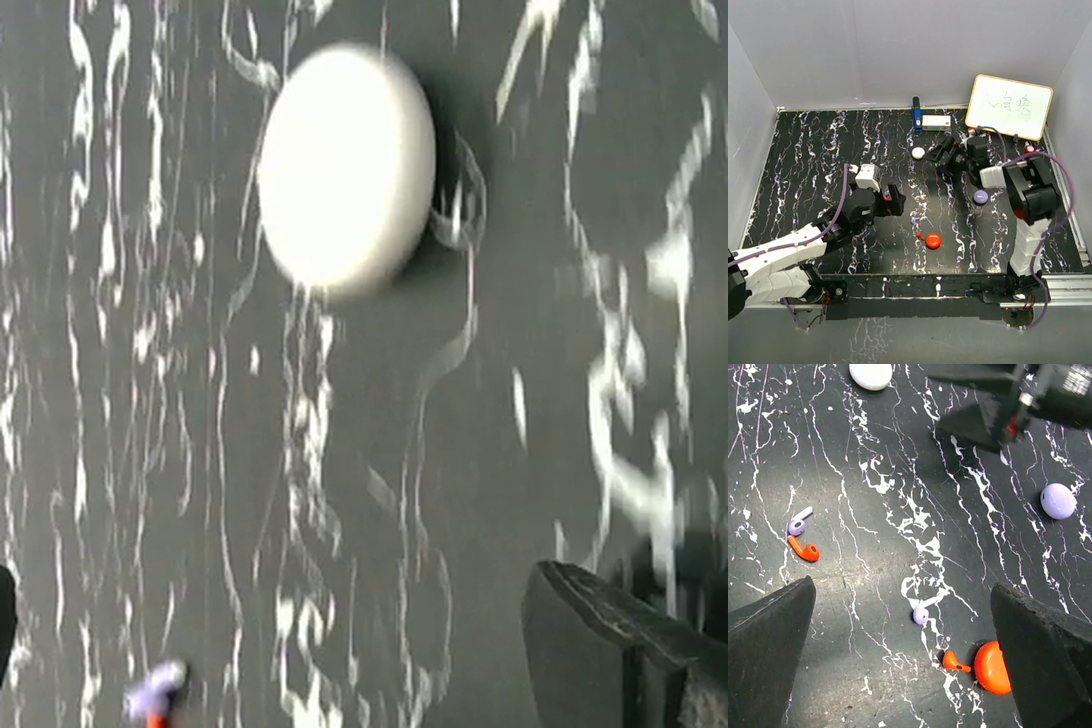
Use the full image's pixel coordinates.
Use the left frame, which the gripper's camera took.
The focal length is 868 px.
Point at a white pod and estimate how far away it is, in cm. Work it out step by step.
Position in the image: (348, 137)
Endpoints: (320, 296), (373, 46)
Apparent size = √((373 − 320)² + (296 − 46)²) = 256 px
Real size ≈ 5.2 cm
Depth = focal length × real size ÷ apparent size = 868 × 5.2 ÷ 256 = 17.6 cm
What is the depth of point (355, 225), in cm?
17.6
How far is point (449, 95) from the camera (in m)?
0.176
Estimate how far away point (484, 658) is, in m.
0.181
